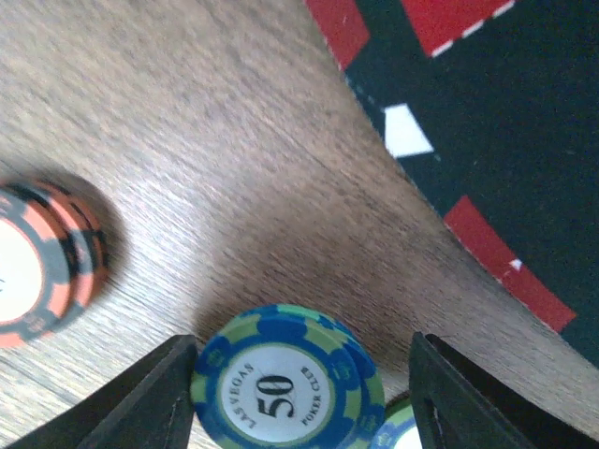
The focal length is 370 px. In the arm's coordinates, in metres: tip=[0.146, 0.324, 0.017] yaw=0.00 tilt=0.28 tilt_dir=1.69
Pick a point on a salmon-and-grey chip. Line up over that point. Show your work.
Salmon-and-grey chip: at (37, 267)
Spot straight below the gripper: (303, 356)
Error right in the picture: about -0.061 m
Error up in the picture: about 0.026 m
Picture right, in the arm's axes = (cos(yaw), sin(yaw)) = (cos(0.00), sin(0.00)) = (1.000, 0.000)
Picture up, in the arm's axes = (-sin(yaw), cos(yaw)) = (0.000, 1.000)
Move = error right * picture right + error up * picture up = -0.061 * (1.000, 0.000) + 0.026 * (0.000, 1.000) = (-0.061, 0.026) m
New position = tip + move = (0.146, 0.324) + (-0.061, 0.026) = (0.085, 0.350) m
Length of the move = sqrt((-0.061)^2 + 0.026^2) = 0.066 m
Lined up before moving (within 0.02 m)? 0.066 >= 0.02, so no
